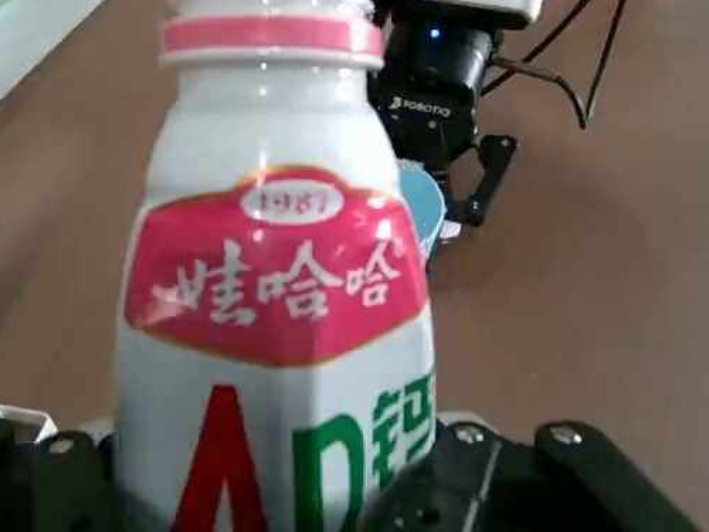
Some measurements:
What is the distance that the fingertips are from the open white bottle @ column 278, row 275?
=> 0.086 m
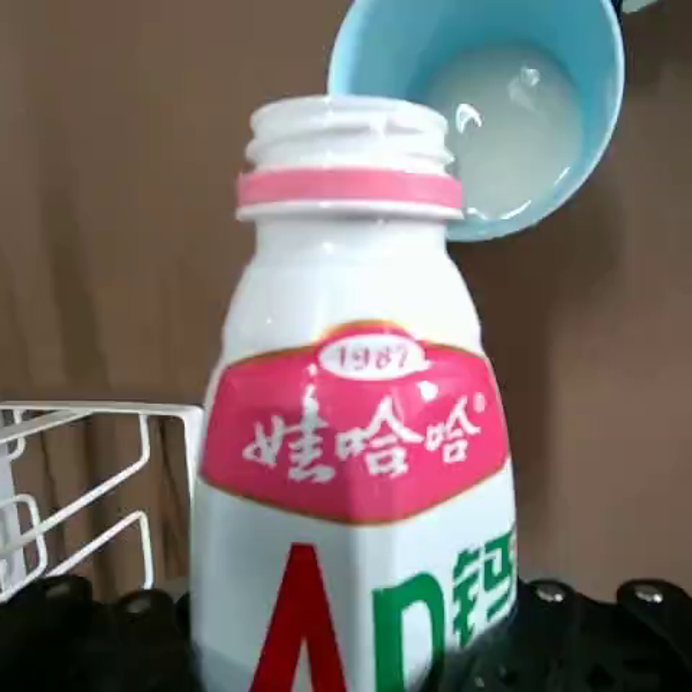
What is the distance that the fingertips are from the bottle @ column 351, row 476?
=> 0.080 m
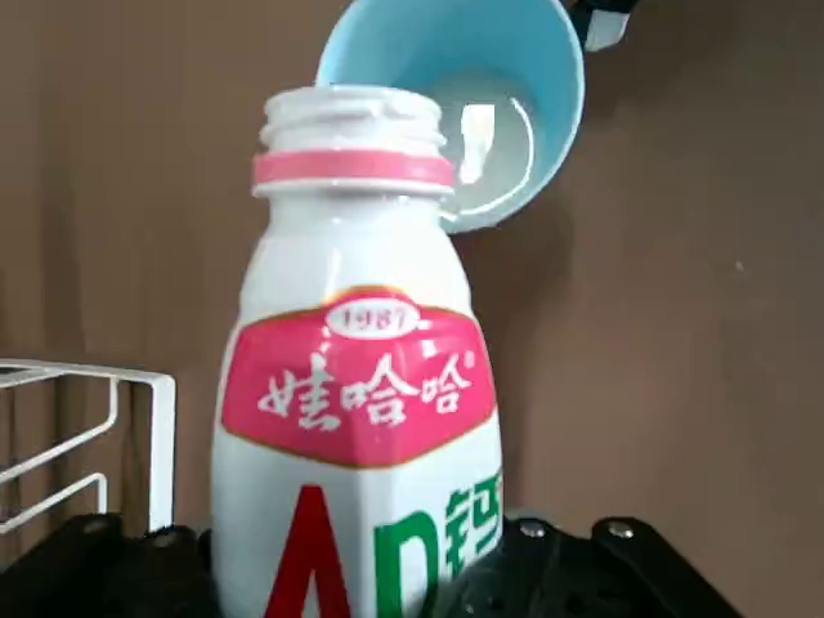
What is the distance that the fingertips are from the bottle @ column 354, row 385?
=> 0.084 m
